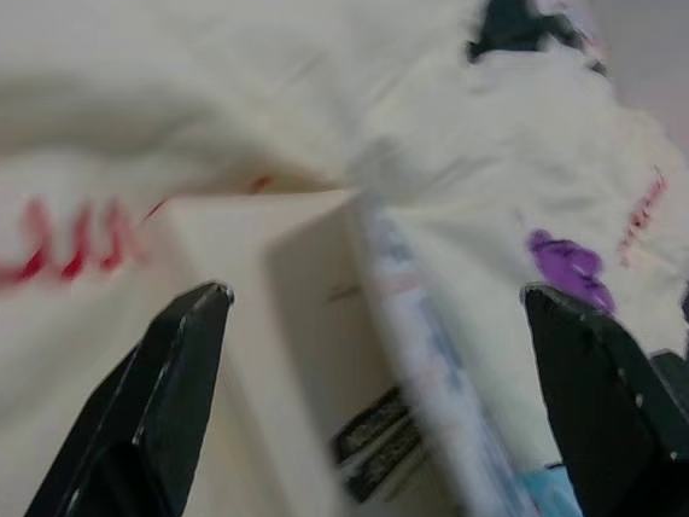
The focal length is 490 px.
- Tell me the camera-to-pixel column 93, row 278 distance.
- 13.3 centimeters from the camera.
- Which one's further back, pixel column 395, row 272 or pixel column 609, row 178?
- Probably pixel column 609, row 178.
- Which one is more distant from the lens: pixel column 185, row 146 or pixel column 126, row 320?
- pixel column 185, row 146
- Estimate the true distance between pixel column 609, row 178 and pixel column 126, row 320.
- Best guess: 45.3 centimeters.
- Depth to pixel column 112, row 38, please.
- It's roughly 15.1 centimeters from the lens.
